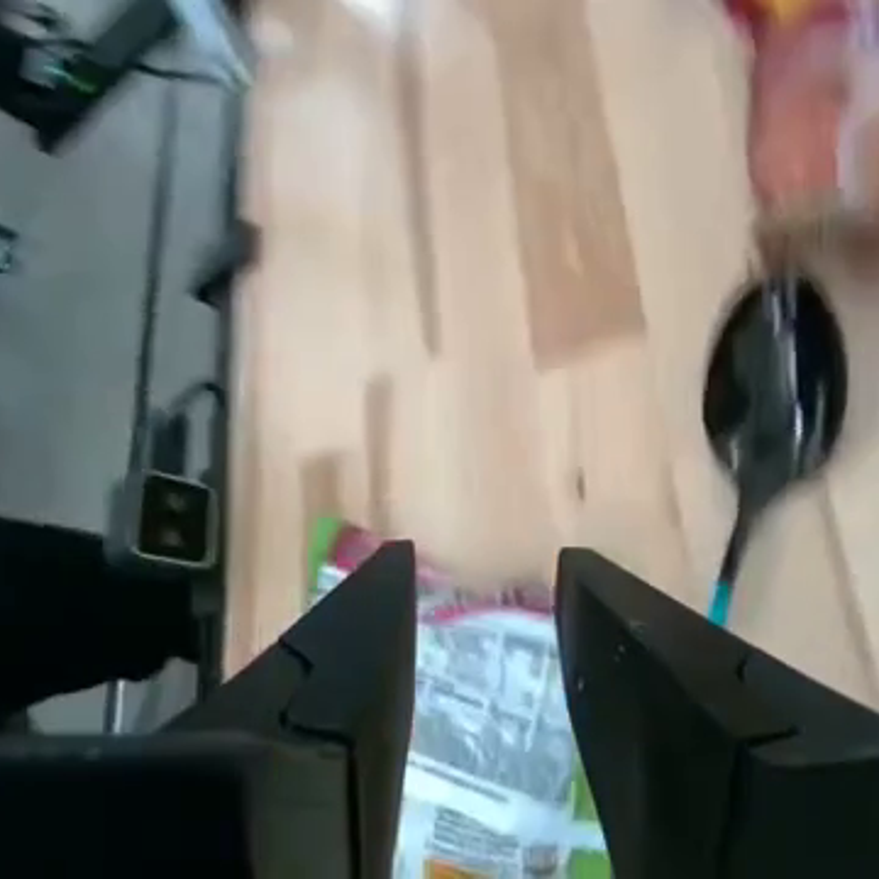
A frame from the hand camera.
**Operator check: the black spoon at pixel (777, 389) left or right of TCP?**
right

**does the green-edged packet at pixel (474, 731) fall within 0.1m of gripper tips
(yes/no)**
no

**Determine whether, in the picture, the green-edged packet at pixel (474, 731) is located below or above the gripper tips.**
below

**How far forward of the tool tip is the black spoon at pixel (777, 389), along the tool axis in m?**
approximately 0.118m

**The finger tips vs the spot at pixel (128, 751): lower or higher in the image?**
higher

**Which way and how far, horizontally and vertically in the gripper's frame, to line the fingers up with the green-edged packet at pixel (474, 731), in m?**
right: 0.007m / down: 0.109m

